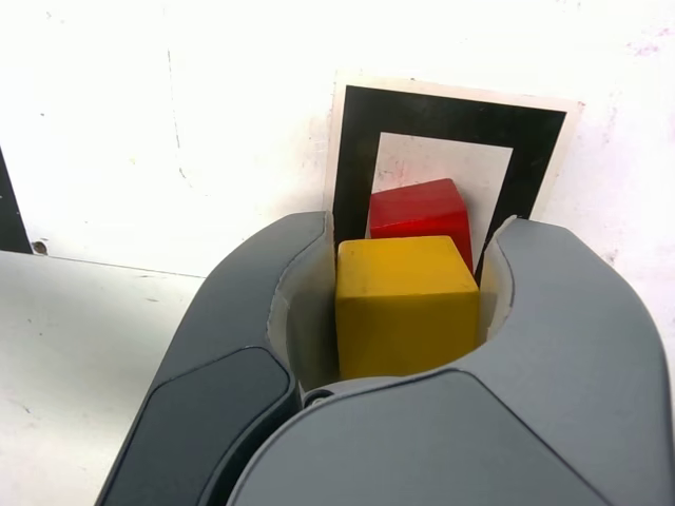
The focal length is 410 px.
Query: Quick one: depth of the surface at 434,19?
[a] 166 mm
[b] 293 mm
Result: [a] 166 mm
Query: Which is the more faraway one, the surface at 501,159 or the surface at 46,240?
[a] the surface at 501,159
[b] the surface at 46,240
Result: [b] the surface at 46,240
Query: How far away does the surface at 432,134 sit from the point where this was shot?
[a] 188 mm
[b] 84 mm
[c] 125 mm
Result: [a] 188 mm
Query: how far away is the surface at 390,103 from the camera in this shot
[a] 73 mm
[b] 183 mm
[c] 116 mm
[d] 46 mm
Result: [b] 183 mm
Query: For the log: distance between the surface at 166,58 and the surface at 432,134?
[a] 62 mm
[b] 491 mm
[c] 124 mm
[d] 247 mm
Result: [c] 124 mm
Query: Estimate the camera's range to the surface at 346,89.
[a] 335 mm
[b] 181 mm
Result: [b] 181 mm
